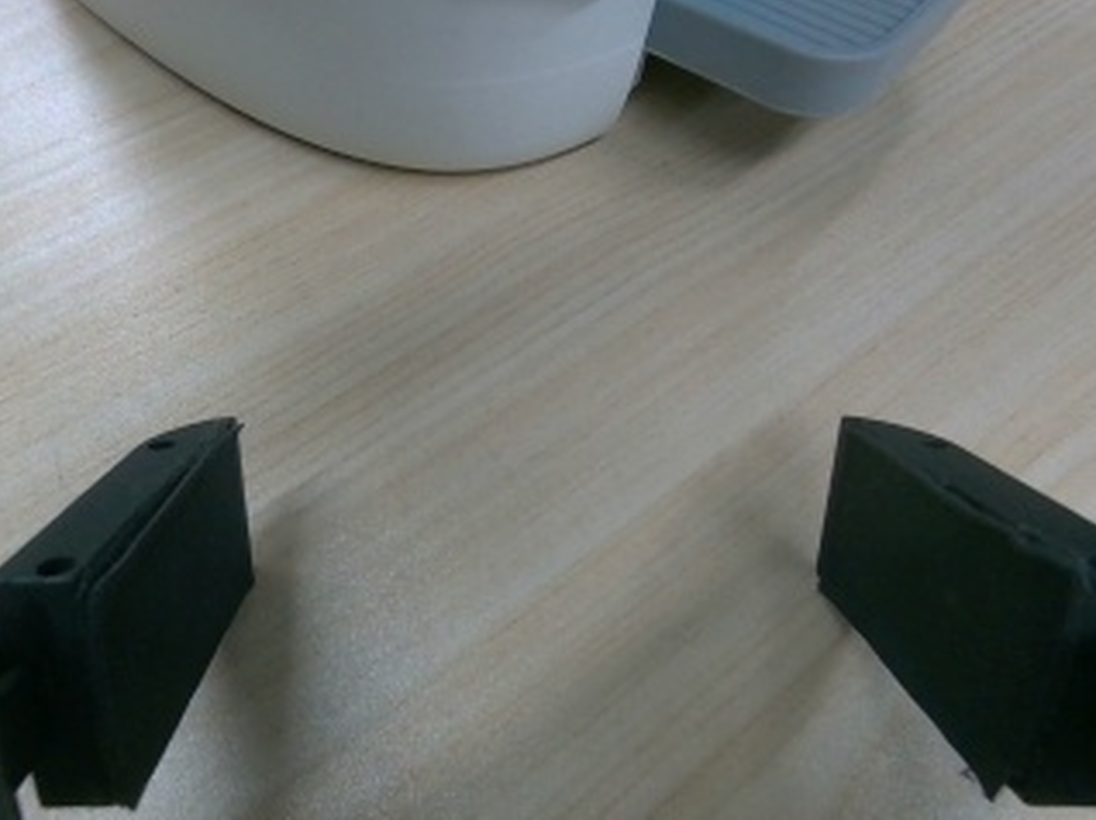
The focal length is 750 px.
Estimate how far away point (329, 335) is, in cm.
12.5
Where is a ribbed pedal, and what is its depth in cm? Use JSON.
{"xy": [797, 46], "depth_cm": 11.2}
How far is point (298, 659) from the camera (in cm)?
10.0
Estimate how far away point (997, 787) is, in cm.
6.7
